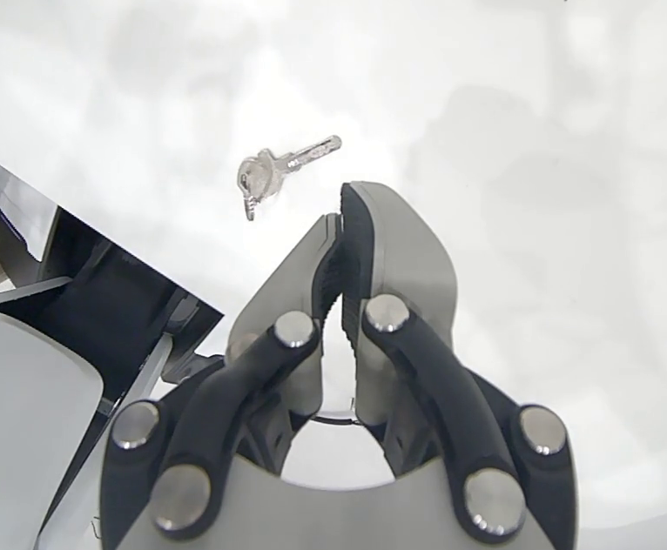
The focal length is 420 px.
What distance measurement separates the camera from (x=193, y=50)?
0.181 m

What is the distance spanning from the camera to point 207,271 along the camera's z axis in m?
0.270

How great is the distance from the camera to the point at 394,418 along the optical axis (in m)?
0.085

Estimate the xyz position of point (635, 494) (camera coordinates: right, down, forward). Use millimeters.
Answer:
(247, 183, 339)

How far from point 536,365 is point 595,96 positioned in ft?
0.567

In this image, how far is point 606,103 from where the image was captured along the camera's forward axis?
0.159 meters

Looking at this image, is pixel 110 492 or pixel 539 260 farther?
pixel 539 260

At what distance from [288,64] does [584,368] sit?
251 mm

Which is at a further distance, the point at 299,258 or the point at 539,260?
the point at 539,260

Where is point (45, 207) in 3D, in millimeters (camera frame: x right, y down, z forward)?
(-438, -100, 628)

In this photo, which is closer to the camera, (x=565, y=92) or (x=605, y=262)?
(x=565, y=92)

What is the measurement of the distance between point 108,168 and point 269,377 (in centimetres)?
20.8

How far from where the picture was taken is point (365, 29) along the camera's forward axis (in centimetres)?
16.1

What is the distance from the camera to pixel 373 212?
0.338ft

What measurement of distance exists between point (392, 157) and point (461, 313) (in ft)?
0.358

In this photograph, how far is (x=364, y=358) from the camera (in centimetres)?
8.8

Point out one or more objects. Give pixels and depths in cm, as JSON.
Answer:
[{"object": "key", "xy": [266, 172], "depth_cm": 21.6}]

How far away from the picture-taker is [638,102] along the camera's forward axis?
156mm
